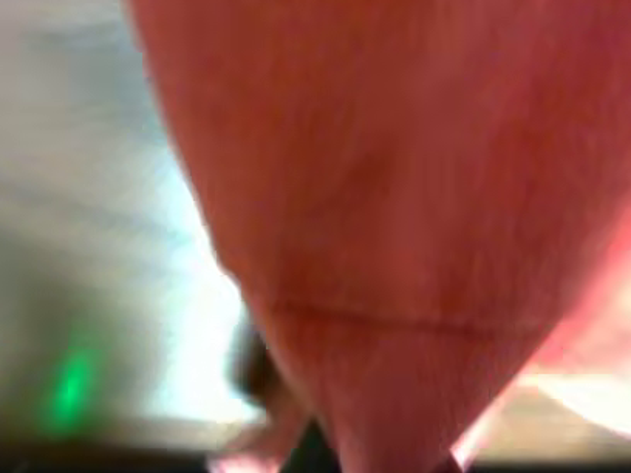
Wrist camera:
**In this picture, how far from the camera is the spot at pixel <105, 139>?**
~4.3 inches

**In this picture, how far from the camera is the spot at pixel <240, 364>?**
~6.5 inches

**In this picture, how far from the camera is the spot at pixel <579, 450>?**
~9.1 inches

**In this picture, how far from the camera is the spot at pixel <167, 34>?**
~3.7 inches

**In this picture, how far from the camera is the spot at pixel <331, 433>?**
~2.9 inches

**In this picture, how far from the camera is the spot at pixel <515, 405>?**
~7.7 inches

